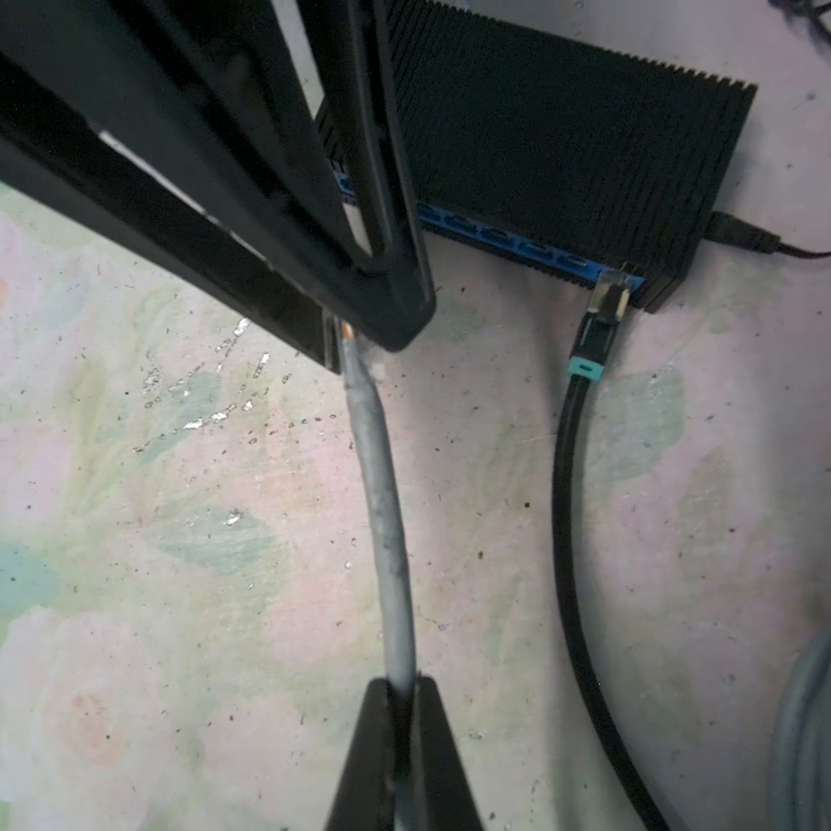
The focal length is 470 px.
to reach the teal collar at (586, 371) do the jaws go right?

yes

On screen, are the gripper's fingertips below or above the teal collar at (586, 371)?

below

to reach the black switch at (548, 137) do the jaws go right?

yes

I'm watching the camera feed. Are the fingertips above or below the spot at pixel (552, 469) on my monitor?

below

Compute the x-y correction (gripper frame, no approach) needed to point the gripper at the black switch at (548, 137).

6 centimeters to the right and 10 centimeters up

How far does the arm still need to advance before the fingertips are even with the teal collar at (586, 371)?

9 centimeters

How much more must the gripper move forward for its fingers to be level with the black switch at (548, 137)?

13 centimeters

